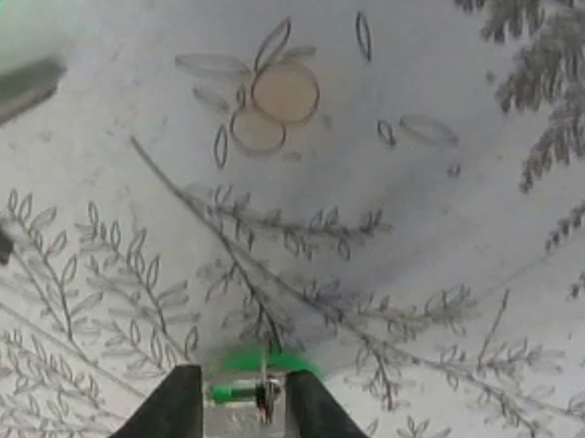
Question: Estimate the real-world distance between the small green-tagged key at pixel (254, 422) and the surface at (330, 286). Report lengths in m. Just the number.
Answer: 0.038

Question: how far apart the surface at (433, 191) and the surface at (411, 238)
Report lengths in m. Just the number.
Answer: 0.010

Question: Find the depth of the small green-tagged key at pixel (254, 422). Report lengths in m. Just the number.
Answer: 0.159

